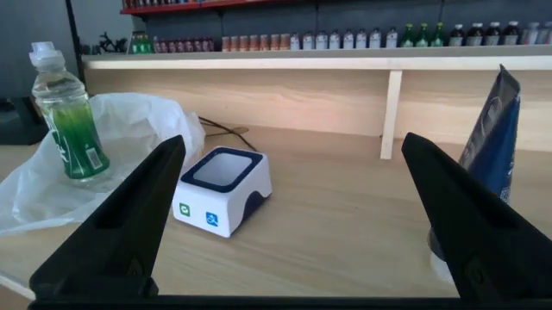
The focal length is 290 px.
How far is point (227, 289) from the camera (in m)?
0.302
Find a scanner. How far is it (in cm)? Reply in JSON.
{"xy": [219, 191], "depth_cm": 35.6}
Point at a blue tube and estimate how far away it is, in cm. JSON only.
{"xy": [492, 129], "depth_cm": 20.5}
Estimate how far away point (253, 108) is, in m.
0.727
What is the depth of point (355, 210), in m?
0.404
